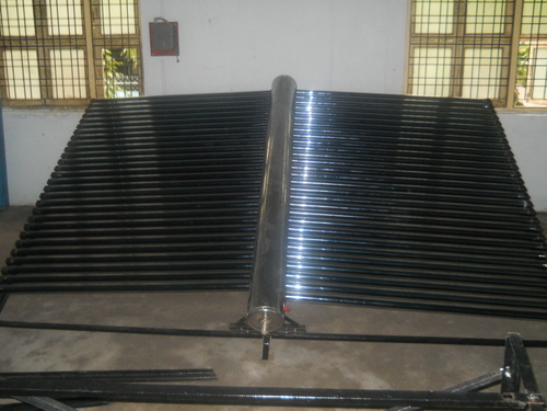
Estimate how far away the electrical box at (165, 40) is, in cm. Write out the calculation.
Endpoints: (163, 21), (163, 56)
True size ≈ 38.6 cm
Size in the image = 56 - 21 = 35 px
Focal length ≈ 580 px
Depth = focal length × true size / size in the image = 580 × 38.6 / 35 = 639.7 cm
